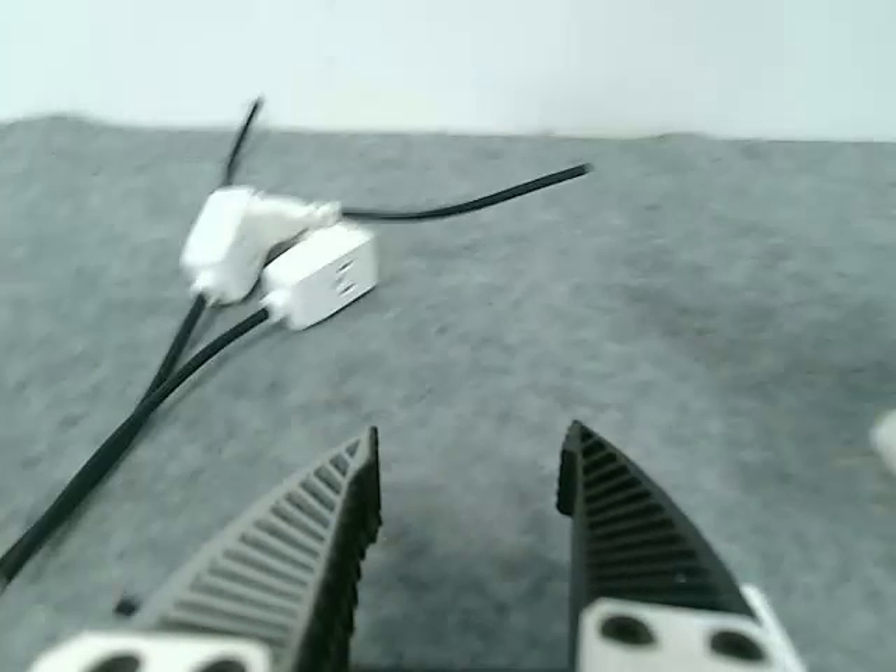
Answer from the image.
[request] the white plug at (328, 269), width
[reply] About 1.3 inches.
[request] Compute the real length of the white plug at (328, 269).
[reply] About 2.2 inches.
[request] What's the depth of the white plug at (328, 269) in this frame?
[reply] About 10.5 inches.
